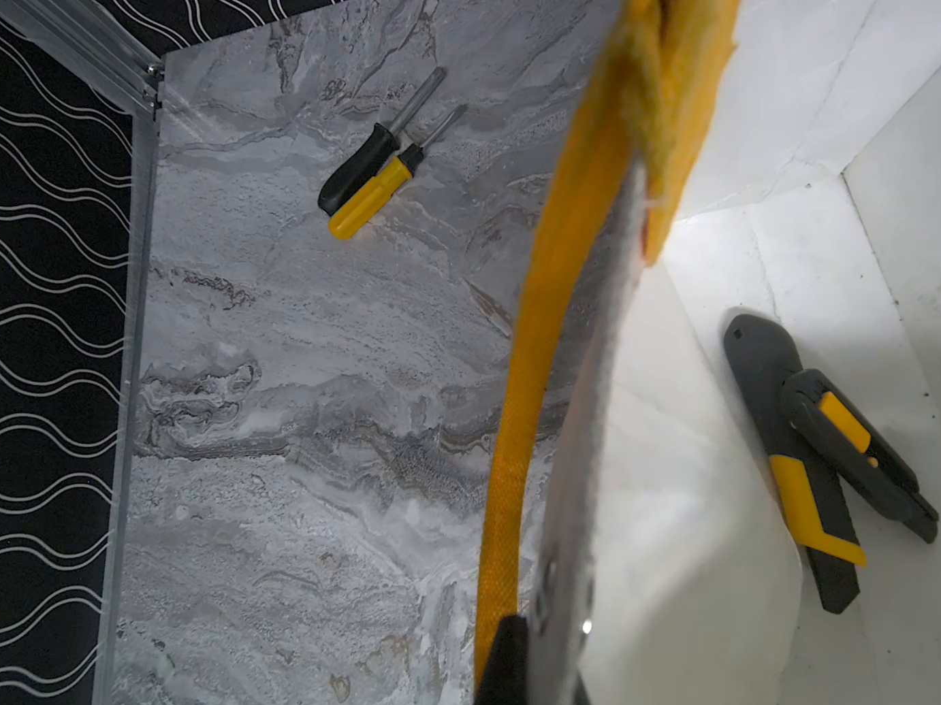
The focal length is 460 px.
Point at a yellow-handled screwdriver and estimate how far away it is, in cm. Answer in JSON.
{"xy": [379, 188], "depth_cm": 34.7}
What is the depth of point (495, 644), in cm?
8.4
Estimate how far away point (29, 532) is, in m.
0.33
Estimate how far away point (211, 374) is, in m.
0.36
